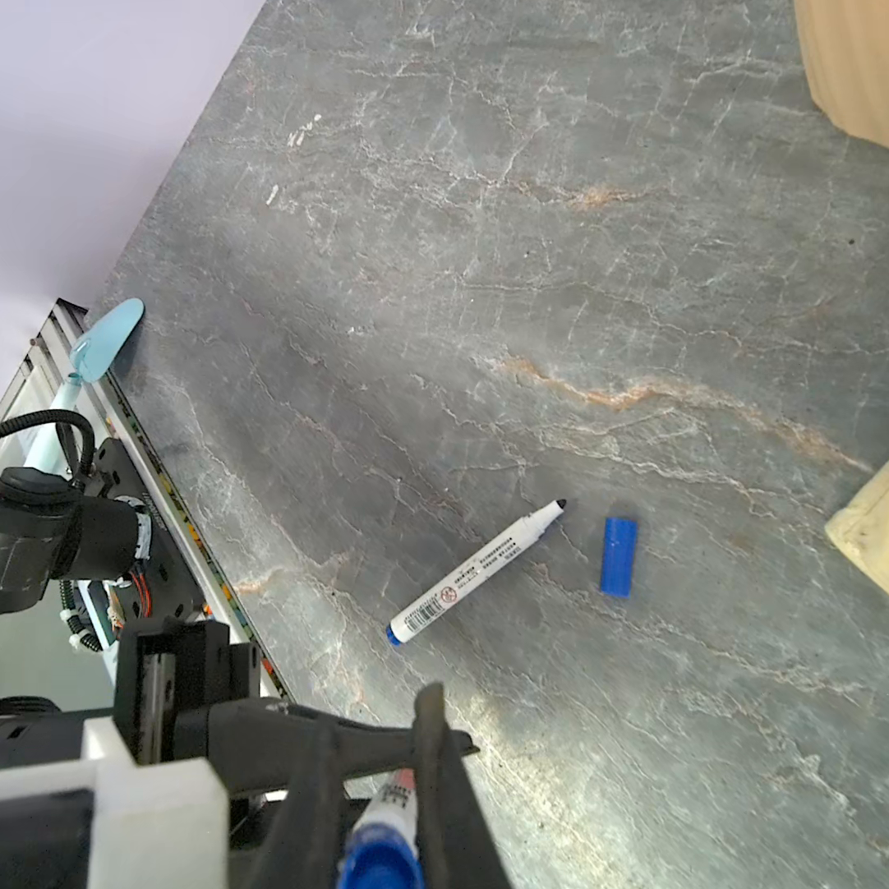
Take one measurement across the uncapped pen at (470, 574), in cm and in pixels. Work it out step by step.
Actual span ≈ 12.4 cm
Opposite edges: (389, 638), (563, 502)
Span in the image = √((563 − 389)² + (638 − 502)²) = 221 px
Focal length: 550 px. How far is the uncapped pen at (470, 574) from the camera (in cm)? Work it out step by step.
Depth = focal length × actual span / span in the image = 550 × 12.4 / 221 = 30.9 cm
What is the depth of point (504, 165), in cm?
35.2
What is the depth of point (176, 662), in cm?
17.0
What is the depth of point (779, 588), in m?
0.24
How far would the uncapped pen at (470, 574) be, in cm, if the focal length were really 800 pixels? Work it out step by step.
Depth = focal length × actual span / span in the image = 800 × 12.4 / 221 = 44.9 cm
